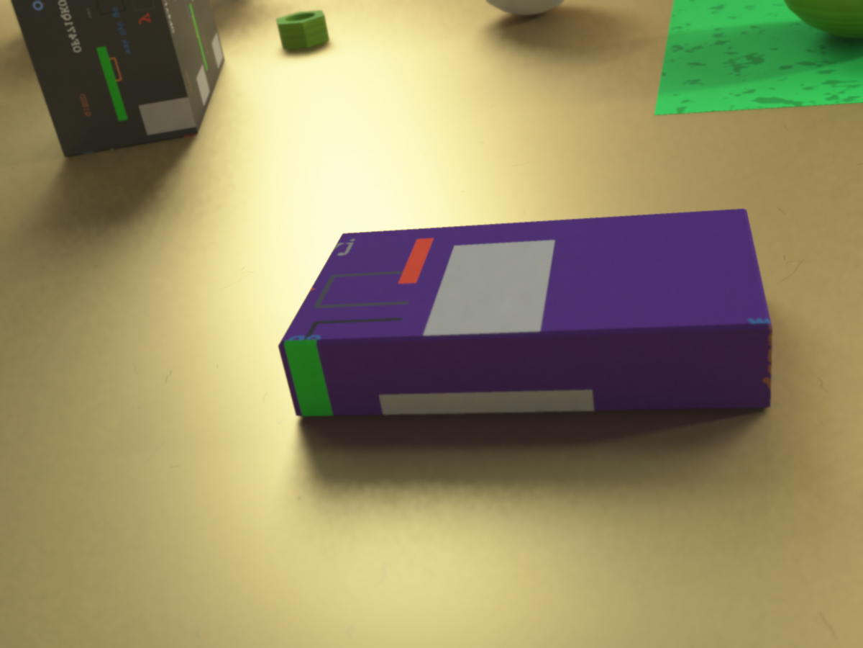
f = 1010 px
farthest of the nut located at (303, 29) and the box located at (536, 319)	the nut
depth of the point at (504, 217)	31.1 cm
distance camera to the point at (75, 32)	40.8 cm
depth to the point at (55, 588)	19.3 cm
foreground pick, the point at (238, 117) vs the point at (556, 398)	the point at (556, 398)
